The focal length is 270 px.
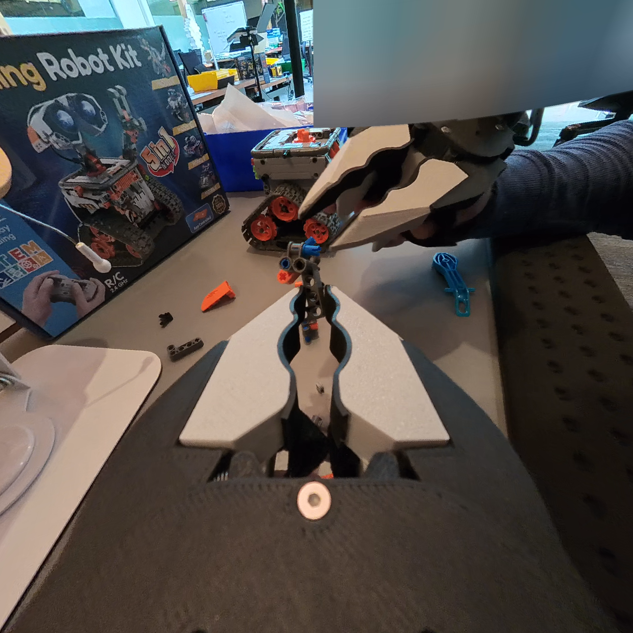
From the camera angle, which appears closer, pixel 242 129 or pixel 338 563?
pixel 338 563

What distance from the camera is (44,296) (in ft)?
0.898

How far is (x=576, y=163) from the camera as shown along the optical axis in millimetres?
252

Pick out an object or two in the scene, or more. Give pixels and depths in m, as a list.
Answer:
- dark beam assembly [310,274]: 0.140 m
- tracked model [291,192]: 0.318 m
- table [394,274]: 0.311 m

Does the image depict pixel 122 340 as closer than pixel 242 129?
Yes

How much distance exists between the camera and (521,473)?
0.057 metres

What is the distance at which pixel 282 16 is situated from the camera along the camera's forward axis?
4.233 meters

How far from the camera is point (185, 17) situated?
4.937 meters

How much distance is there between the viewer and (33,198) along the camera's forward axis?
251 mm

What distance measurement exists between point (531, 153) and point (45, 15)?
24.614ft

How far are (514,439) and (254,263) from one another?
0.319 m

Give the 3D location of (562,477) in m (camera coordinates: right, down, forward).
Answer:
(0.135, 0.088, 0.146)

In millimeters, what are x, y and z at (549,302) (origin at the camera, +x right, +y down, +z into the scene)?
(203, -12, 232)

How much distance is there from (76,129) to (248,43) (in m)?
3.087

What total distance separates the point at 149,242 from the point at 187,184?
0.104 metres

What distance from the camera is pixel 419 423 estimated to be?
6.7 cm

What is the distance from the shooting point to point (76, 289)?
11.70 inches

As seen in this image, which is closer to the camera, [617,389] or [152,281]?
[617,389]
